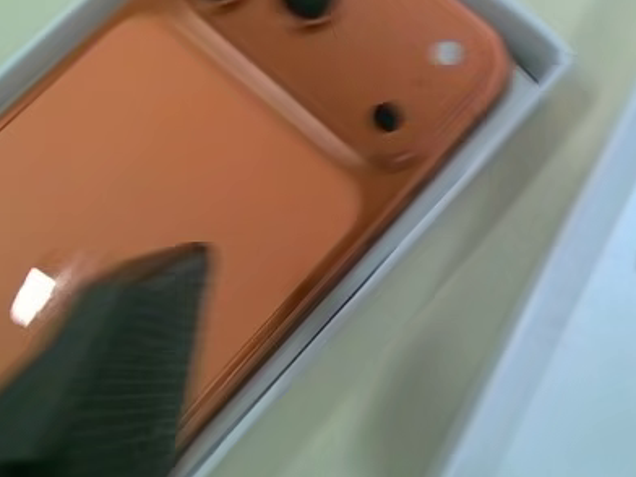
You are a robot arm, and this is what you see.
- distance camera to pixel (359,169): 5.5 inches
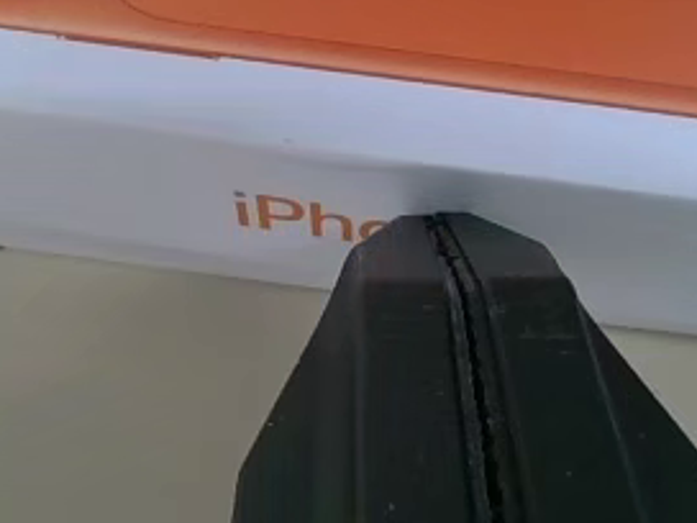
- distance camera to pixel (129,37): 3.9 inches
